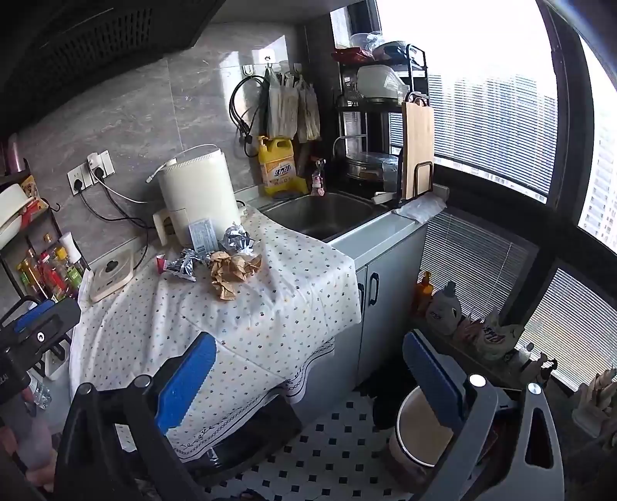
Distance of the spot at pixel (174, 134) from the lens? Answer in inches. 24.8 in
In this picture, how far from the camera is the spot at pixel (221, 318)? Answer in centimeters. 42.0 cm
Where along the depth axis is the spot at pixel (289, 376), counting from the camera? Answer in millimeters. 502 mm
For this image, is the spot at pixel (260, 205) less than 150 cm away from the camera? yes
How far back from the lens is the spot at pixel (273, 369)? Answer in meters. 0.468 m
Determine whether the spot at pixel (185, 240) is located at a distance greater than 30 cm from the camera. yes
